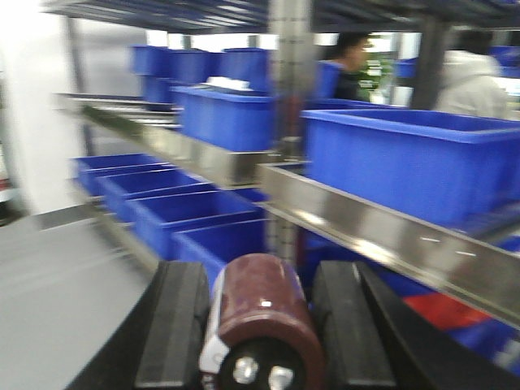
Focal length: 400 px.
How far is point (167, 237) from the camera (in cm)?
136.1
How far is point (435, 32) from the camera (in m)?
1.397
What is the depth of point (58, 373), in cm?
134.9
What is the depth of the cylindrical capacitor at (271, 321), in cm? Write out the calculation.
Real size: about 2.5 cm
Opposite edges: (208, 321), (311, 321)
Size in pixels = 311 - 208 = 103 px
Distance from the camera = focal length * real size / size in pixels = 400 * 2.5 / 103 = 9.7 cm
